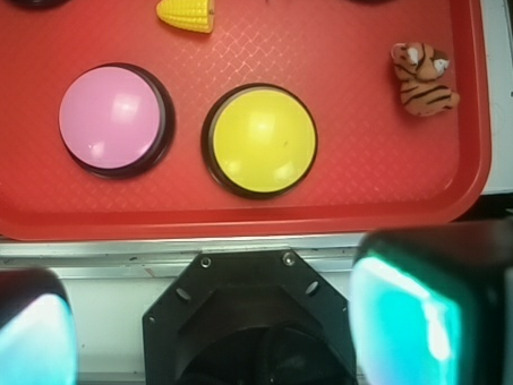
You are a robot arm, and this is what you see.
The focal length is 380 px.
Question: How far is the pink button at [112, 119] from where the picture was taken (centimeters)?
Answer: I'd estimate 25.2 centimeters.

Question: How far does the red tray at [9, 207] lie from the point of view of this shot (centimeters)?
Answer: Maybe 28.1 centimeters.

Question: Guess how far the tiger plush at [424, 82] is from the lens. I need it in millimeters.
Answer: 257 millimeters, roughly.

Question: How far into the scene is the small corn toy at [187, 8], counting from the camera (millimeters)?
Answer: The depth is 261 millimeters.

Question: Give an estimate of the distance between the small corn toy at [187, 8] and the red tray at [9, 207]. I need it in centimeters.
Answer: Just about 20.0 centimeters.

